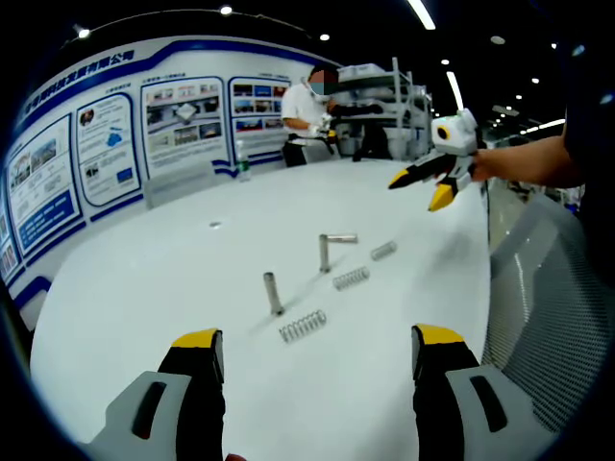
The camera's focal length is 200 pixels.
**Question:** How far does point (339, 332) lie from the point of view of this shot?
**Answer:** 20.0 cm

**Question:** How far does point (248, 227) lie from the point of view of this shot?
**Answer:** 46.3 cm

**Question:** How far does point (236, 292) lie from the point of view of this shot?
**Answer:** 26.4 cm

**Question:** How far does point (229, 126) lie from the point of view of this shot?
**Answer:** 189.8 cm

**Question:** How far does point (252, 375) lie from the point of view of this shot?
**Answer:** 15.5 cm

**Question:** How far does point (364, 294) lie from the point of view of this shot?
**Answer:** 25.0 cm

